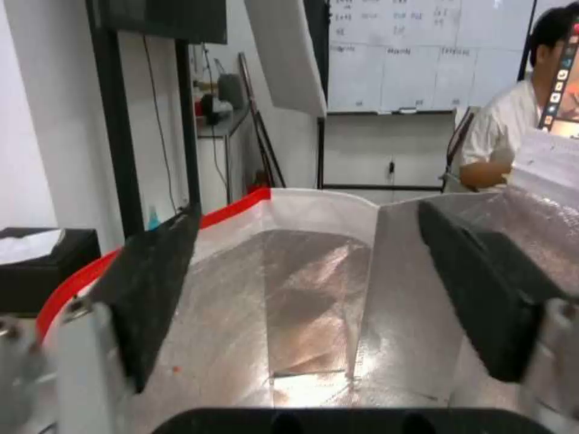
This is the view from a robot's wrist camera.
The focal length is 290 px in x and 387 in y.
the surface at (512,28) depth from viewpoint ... 2221 mm
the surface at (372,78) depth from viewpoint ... 2392 mm
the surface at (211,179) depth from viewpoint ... 1759 mm
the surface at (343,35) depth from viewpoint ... 2281 mm
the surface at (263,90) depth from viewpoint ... 2622 mm
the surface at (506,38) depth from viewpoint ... 2246 mm
